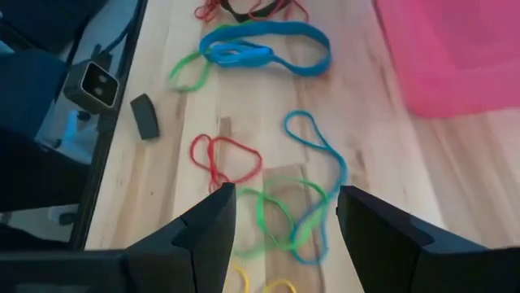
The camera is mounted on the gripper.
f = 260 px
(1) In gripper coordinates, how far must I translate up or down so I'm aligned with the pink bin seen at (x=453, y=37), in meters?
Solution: 0.066 up
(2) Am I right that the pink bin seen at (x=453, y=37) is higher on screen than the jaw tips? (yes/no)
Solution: Yes
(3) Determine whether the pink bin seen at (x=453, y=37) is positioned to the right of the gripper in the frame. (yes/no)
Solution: Yes
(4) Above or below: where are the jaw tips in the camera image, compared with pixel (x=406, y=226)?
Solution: Above
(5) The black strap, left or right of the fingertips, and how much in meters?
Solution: 0.013 left
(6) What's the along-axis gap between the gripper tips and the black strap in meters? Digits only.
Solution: 0.263
